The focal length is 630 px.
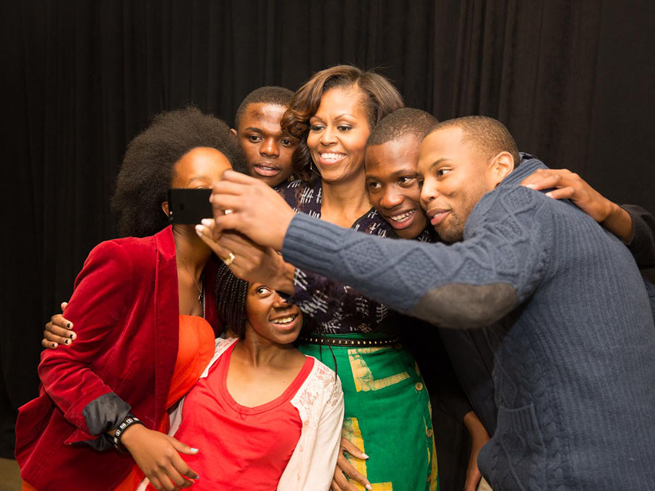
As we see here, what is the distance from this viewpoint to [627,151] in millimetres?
2347

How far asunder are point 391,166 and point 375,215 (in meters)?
0.23

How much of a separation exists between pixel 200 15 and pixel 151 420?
2.55 m

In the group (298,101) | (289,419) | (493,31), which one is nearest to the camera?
(289,419)

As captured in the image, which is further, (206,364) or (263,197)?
(206,364)

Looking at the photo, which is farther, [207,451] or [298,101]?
[298,101]

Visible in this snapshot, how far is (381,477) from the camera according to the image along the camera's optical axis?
1808 mm

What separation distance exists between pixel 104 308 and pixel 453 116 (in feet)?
5.37

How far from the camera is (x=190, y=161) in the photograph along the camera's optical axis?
6.18ft

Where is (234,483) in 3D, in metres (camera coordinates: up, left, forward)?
(-0.63, 0.25, 1.67)

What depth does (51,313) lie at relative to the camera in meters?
4.28

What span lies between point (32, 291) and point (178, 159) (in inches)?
117

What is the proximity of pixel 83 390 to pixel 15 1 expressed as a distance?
11.8 feet

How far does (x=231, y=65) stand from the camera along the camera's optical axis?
348cm

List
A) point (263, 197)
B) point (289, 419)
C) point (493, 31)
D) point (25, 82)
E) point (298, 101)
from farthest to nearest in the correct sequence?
point (25, 82) → point (493, 31) → point (298, 101) → point (289, 419) → point (263, 197)

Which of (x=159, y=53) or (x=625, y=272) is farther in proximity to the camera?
(x=159, y=53)

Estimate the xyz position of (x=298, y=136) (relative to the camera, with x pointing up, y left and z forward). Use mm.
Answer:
(367, 99, 2110)

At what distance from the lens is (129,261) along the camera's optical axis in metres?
1.69

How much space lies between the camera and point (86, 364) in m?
1.69

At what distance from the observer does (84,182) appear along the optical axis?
4037 mm

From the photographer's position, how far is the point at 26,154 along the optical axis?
4.35m

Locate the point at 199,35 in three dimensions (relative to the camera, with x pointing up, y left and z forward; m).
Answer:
(1.19, 0.73, 3.57)

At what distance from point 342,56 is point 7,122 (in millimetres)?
2625
